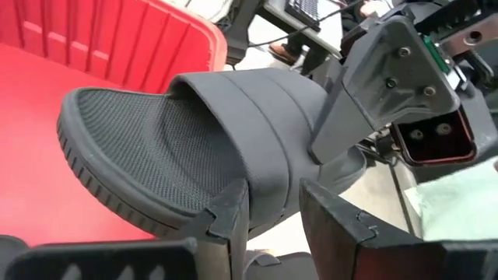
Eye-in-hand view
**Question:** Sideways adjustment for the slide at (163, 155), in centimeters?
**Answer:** left: 5.2 centimeters

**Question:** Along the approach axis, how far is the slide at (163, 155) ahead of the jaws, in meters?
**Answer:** about 0.016 meters

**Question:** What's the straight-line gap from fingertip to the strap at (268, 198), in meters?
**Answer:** about 0.007 meters

